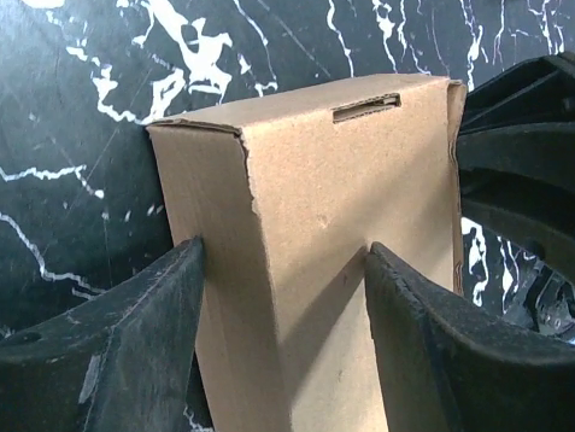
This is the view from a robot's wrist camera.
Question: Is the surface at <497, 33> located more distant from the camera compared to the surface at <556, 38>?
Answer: no

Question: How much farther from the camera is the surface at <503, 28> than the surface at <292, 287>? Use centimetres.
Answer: 16

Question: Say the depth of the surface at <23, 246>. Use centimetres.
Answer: 13

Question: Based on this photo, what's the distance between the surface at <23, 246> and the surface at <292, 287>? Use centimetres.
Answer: 8

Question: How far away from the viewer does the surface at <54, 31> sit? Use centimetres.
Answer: 13

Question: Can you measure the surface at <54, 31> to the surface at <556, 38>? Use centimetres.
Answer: 34

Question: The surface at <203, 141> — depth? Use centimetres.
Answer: 12

